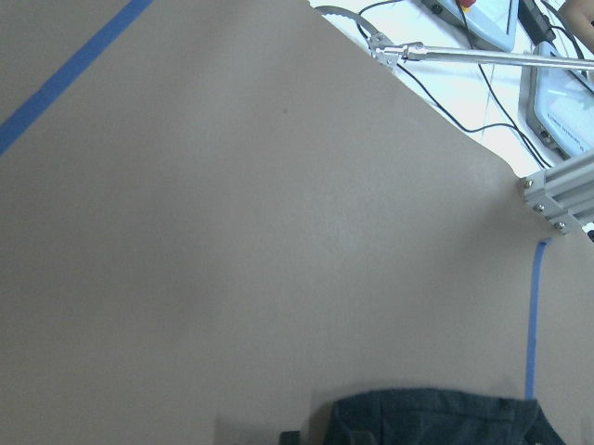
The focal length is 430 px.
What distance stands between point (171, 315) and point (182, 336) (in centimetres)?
1.2

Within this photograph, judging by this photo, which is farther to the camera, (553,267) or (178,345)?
(553,267)

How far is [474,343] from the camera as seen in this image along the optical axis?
0.33 meters

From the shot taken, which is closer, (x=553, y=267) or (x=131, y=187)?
(x=131, y=187)

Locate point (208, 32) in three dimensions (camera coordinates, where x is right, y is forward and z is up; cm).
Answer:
(-6.4, 30.8, 13.8)

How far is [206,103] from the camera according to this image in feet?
0.94

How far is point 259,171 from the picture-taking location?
290 millimetres

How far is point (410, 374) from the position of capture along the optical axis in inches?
11.56

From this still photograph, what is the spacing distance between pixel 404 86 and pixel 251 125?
0.18m

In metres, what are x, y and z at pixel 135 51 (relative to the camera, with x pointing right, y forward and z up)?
(-0.103, 0.275, 0.111)

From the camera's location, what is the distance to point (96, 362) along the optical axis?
206 mm

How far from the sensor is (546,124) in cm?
68.5

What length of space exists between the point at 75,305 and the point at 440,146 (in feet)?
1.06

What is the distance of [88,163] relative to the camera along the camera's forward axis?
0.775 feet

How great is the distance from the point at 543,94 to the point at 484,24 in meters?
0.15

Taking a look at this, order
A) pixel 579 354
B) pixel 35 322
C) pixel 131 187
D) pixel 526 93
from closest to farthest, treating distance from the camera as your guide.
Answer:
pixel 35 322
pixel 131 187
pixel 579 354
pixel 526 93

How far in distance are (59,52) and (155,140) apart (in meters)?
0.07

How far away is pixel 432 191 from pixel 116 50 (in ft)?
0.86

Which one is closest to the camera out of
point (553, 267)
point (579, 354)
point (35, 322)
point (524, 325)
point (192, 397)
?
point (35, 322)

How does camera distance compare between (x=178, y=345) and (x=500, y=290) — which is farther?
(x=500, y=290)

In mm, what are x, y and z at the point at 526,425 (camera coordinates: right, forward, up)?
(173, 324, -152)

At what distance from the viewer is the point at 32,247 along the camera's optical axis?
0.687 ft

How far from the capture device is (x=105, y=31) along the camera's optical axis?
0.882 ft
